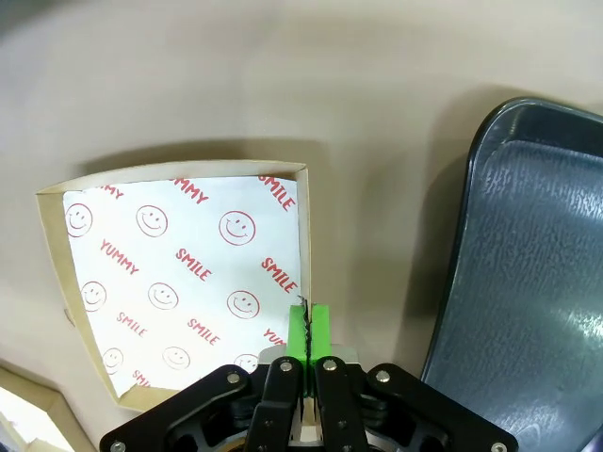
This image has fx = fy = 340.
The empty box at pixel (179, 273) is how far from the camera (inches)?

I'd say 6.1in.

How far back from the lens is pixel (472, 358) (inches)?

Around 7.0in.

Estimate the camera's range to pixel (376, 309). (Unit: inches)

The depth is 6.7in.

